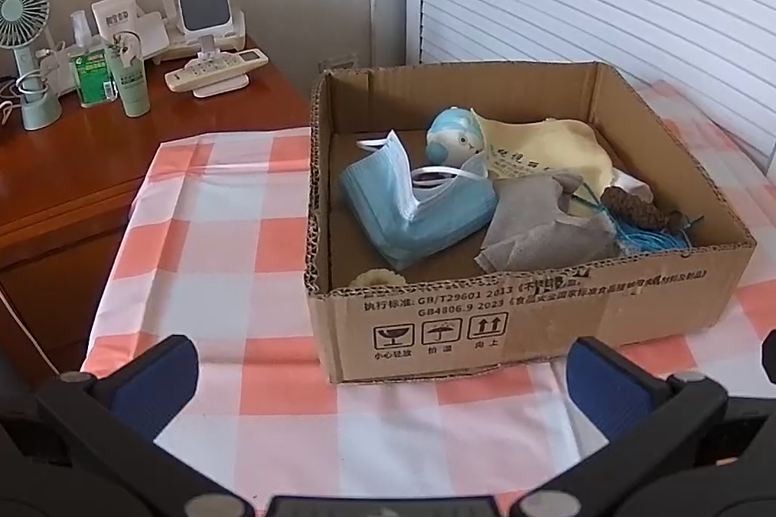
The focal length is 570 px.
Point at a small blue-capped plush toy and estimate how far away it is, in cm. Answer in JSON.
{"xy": [454, 136], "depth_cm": 40.3}
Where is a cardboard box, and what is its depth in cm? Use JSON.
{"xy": [458, 319], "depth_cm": 27.4}
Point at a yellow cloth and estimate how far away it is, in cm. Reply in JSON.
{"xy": [518, 150], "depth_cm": 43.7}
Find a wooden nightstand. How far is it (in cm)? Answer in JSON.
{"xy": [50, 194], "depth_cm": 53.9}
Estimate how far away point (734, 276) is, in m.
0.281
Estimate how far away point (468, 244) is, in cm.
36.0
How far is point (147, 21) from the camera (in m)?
0.775
